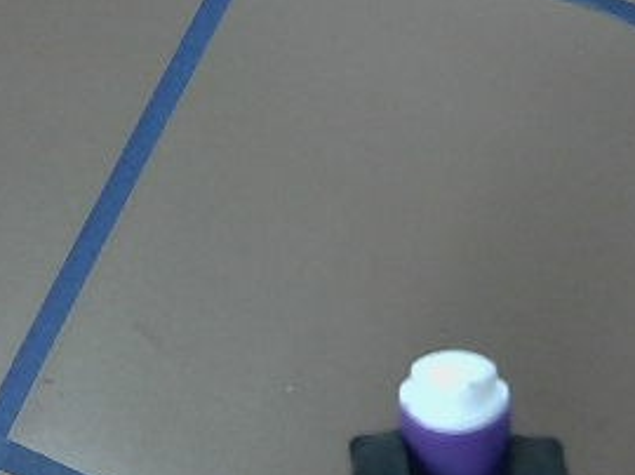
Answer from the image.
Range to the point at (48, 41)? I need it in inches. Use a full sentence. Measured from the camera, the point at (48, 41) is 16.6 inches away.
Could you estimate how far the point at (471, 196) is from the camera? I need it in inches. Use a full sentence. The distance between the lens and the point at (471, 196) is 15.8 inches.
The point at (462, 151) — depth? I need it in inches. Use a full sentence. The depth at the point at (462, 151) is 16.0 inches.
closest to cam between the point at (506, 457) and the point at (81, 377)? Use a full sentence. Between the point at (506, 457) and the point at (81, 377), the one closer to the camera is the point at (506, 457).
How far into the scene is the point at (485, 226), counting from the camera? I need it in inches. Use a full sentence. Measured from the camera, the point at (485, 226) is 15.7 inches away.
